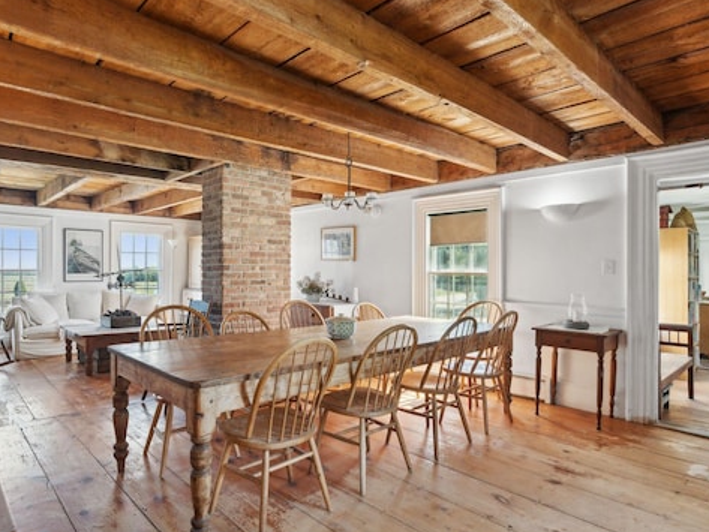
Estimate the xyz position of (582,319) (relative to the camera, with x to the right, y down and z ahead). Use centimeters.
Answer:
(193, 46, 417)

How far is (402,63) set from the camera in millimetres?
2230

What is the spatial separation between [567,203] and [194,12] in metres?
3.49

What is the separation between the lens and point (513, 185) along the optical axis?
4.71m

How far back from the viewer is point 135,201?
313 inches

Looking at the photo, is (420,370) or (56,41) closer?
(56,41)

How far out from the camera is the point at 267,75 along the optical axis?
2.51 meters

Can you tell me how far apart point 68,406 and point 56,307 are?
10.9 ft

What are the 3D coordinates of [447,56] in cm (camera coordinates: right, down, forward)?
(48, -109, 251)

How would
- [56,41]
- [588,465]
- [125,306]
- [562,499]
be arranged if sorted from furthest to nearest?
[125,306] > [588,465] > [562,499] > [56,41]

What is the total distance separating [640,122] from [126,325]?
533cm

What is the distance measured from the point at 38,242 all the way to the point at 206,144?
510cm

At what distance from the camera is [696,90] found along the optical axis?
3189 millimetres

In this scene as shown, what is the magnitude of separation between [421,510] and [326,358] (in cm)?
92

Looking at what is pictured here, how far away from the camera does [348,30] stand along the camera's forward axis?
77.1 inches

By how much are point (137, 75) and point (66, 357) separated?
4388 millimetres

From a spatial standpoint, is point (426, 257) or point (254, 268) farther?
point (426, 257)

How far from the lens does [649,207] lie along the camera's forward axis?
3914 millimetres

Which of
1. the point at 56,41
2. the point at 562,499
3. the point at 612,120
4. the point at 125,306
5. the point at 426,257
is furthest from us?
the point at 125,306

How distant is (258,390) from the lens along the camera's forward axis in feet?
6.60

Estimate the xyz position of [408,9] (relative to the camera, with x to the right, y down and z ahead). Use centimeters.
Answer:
(22, -109, 205)

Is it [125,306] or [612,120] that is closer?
[612,120]

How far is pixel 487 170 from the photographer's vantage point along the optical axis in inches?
178
